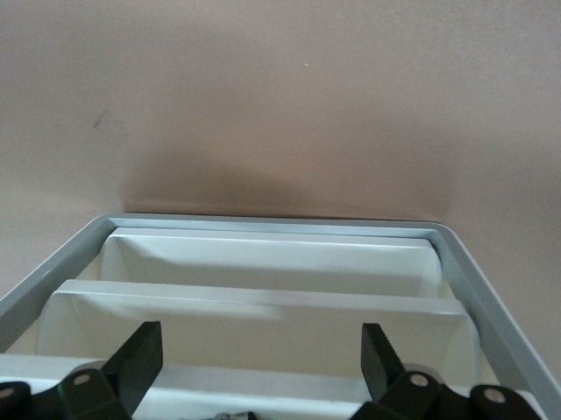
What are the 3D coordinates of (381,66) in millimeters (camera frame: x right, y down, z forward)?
(63, -94, 215)

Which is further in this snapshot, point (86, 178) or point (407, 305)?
point (86, 178)

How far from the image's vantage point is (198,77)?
23.0cm

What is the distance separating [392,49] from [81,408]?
0.230m

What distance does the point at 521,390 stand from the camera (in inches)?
5.69

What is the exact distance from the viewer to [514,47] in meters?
0.203

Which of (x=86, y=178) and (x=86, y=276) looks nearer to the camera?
(x=86, y=276)

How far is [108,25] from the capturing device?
0.220 meters

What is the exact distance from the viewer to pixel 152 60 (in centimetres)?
22.8

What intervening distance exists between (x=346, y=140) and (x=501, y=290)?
194mm

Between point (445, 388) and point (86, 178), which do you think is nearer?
point (445, 388)

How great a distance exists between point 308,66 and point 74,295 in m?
0.208

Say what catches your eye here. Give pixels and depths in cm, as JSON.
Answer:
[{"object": "cream drawer fronts", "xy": [262, 306], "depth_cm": 20.0}]

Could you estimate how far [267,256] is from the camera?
0.890 ft

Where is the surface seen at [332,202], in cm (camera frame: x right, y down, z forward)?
(3.9, -0.9, 26.8)

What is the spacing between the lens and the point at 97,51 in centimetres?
22.8

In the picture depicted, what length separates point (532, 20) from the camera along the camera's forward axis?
195 mm

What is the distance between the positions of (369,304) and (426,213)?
4.13 inches
